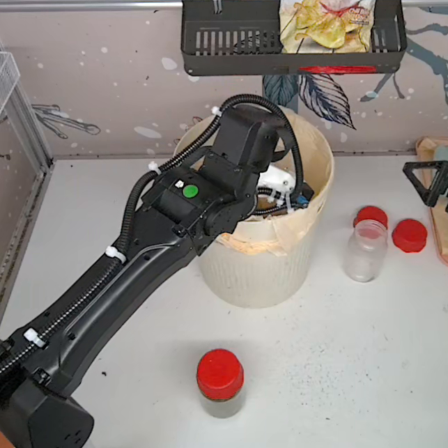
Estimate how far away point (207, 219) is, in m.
0.502
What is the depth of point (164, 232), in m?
0.486
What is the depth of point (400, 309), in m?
0.982
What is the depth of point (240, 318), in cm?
96.0
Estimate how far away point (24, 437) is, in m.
0.428
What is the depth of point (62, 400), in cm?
43.9
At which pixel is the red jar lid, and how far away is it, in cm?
(372, 212), 113.2 cm
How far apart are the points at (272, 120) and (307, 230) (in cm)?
25.9
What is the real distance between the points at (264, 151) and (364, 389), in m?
0.528
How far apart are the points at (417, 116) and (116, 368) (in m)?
0.875
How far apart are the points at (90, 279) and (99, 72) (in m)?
0.757
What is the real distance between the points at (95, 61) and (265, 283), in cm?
61.1
